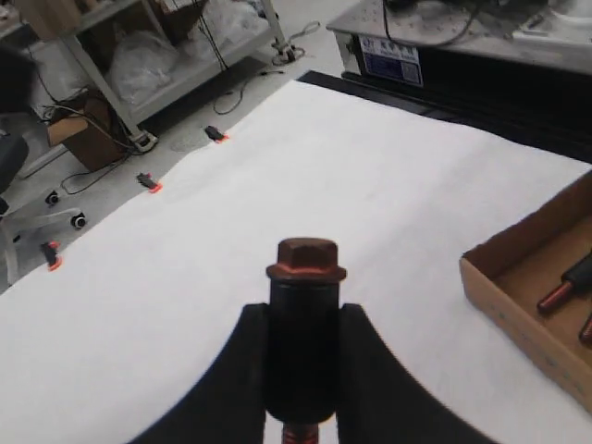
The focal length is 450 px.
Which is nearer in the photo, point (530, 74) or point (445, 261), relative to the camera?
point (445, 261)

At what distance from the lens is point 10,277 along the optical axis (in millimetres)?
2001

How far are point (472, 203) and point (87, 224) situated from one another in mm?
2121

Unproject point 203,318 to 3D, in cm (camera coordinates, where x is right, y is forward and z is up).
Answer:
(-10.2, 48.3, -12.3)

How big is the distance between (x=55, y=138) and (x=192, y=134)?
2.255ft

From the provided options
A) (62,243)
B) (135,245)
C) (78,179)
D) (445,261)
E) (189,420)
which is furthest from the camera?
(78,179)

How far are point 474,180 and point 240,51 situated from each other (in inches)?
90.18

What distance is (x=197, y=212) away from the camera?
24.58 inches

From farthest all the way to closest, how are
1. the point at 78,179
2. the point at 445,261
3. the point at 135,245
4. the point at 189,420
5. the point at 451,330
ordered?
the point at 78,179
the point at 135,245
the point at 445,261
the point at 451,330
the point at 189,420

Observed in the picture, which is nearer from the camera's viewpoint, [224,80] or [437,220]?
[437,220]

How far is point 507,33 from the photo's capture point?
0.557 m

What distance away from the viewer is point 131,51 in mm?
2512

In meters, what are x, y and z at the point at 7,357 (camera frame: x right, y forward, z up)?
(-0.350, 0.550, -0.186)

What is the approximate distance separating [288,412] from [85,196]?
256.2 centimetres

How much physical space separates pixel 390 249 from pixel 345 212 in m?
0.081

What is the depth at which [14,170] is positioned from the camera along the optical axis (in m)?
1.885

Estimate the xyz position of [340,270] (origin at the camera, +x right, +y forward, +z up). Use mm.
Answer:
(10, 115, -17)

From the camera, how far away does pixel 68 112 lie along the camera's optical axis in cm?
246.9

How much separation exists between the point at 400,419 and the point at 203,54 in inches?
107.63

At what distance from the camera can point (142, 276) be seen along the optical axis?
568 millimetres

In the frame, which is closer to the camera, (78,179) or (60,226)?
(60,226)

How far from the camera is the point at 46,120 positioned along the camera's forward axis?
255.3cm

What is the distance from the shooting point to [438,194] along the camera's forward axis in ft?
1.605
